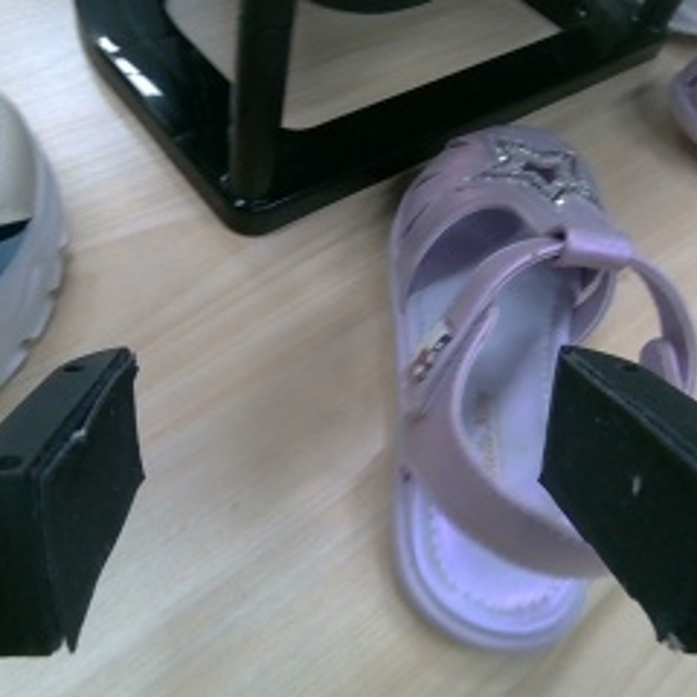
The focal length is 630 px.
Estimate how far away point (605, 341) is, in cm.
22.7
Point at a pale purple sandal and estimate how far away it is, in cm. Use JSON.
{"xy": [509, 248], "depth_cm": 15.2}
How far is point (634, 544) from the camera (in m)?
0.079
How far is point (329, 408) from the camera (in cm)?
20.0
